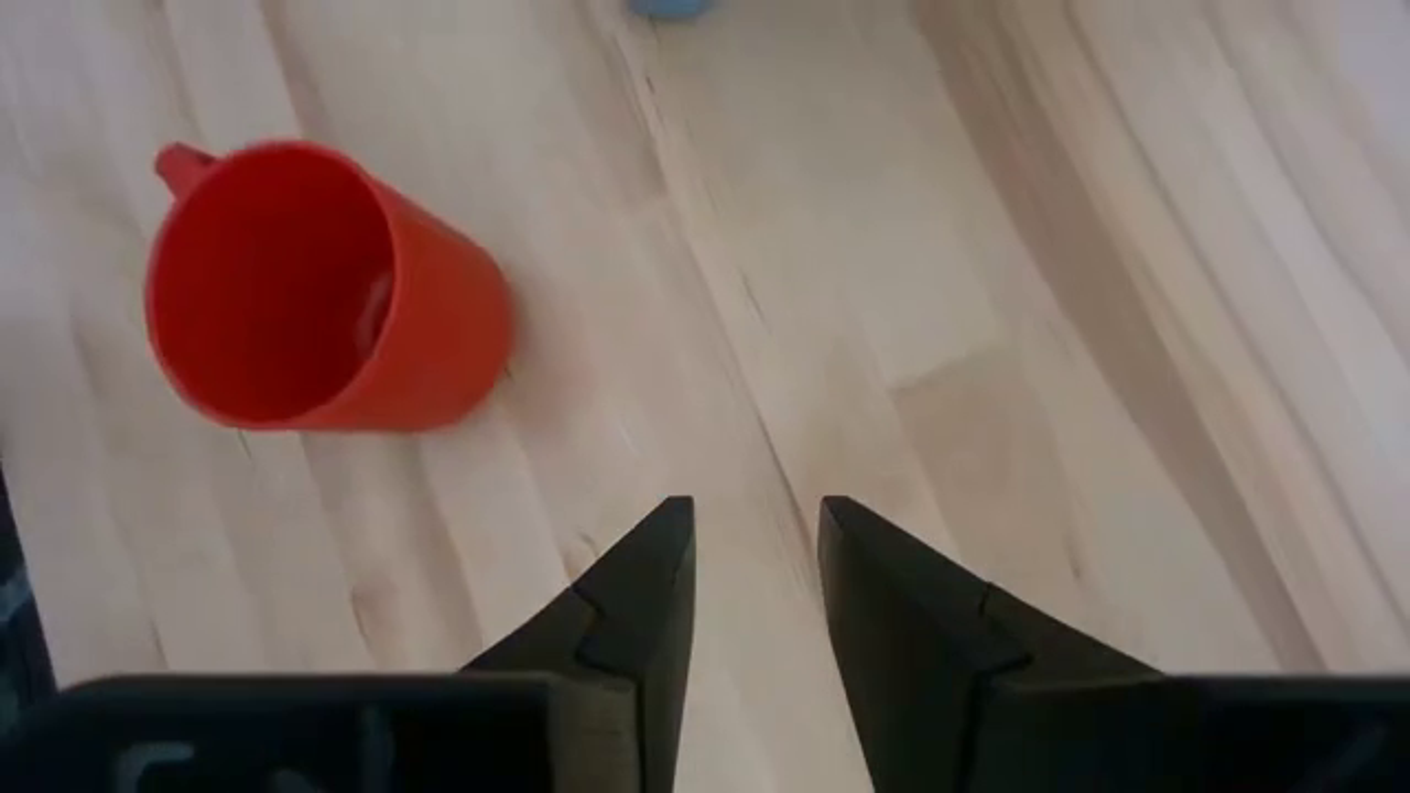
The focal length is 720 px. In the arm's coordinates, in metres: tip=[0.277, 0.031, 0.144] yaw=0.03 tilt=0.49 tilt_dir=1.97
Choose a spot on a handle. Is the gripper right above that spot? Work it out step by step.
Handle: at (183, 164)
Spot straight below the gripper: (809, 489)
Error right in the image ≈ -0.194 m
Error up in the image ≈ 0.105 m
Image right, in the arm's axes = (cos(yaw), sin(yaw)) = (cos(0.03), sin(0.03)) = (1.000, 0.030)
Image up, in the arm's axes = (-sin(yaw), cos(yaw)) = (-0.030, 1.000)
Move = error right × image right + error up × image up = -0.194 × (1.000, 0.030) + 0.105 × (-0.030, 1.000) = (-0.197, 0.099) m
Goal = tip + move = (0.277, 0.031) + (-0.197, 0.099) = (0.080, 0.130) m
Length of the move = √((-0.197)² + 0.099²) = 0.220 m
Lined up (within 0.02 m)? 0.220 ≥ 0.02, so no
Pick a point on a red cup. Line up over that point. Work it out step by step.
Red cup: at (331, 322)
Spot straight below the gripper: (809, 489)
Error right in the image ≈ -0.182 m
Error up in the image ≈ 0.063 m
Image right, in the arm's axes = (cos(yaw), sin(yaw)) = (cos(0.03), sin(0.03)) = (1.000, 0.030)
Image up, in the arm's axes = (-sin(yaw), cos(yaw)) = (-0.030, 1.000)
Move = error right × image right + error up × image up = -0.182 × (1.000, 0.030) + 0.063 × (-0.030, 1.000) = (-0.184, 0.058) m
Goal = tip + move = (0.277, 0.031) + (-0.184, 0.058) = (0.093, 0.089) m
Length of the move = √((-0.184)² + 0.058²) = 0.193 m
Lined up before moving (within 0.02 m)? 0.193 ≥ 0.02, so no
